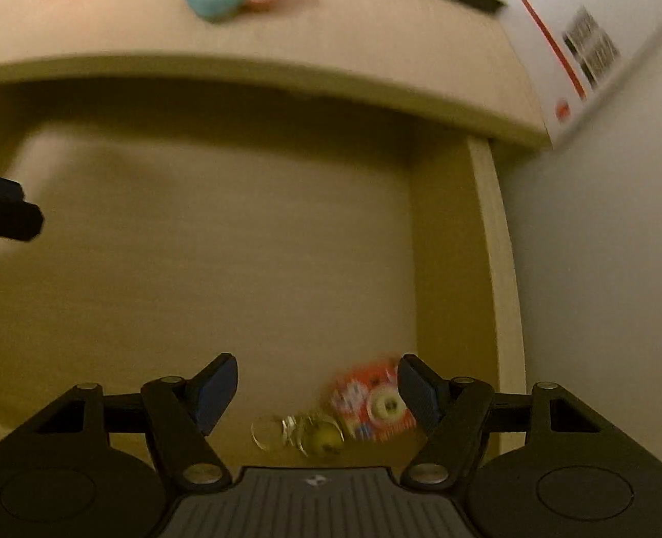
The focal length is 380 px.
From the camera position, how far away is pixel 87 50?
0.153m

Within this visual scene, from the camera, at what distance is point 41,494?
0.042m

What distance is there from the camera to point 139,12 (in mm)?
170

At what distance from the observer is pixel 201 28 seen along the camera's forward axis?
0.560 feet

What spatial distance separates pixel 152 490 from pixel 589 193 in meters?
0.237

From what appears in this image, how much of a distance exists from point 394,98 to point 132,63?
14.3 centimetres

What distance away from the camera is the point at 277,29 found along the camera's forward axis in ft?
0.589

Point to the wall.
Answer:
[619, 284]

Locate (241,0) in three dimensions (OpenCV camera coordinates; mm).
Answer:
(-48, -148, 168)

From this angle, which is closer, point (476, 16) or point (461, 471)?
point (461, 471)

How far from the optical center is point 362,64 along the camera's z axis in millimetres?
181

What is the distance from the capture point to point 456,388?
9.5 cm

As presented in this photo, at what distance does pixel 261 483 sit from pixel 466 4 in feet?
1.083

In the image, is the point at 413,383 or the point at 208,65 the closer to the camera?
the point at 413,383

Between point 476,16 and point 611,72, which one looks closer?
point 611,72

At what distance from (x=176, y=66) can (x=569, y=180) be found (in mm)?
235

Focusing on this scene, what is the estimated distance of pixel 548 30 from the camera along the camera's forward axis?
20.5cm

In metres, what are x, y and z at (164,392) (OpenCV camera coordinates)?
(-0.041, 0.030, 0.084)
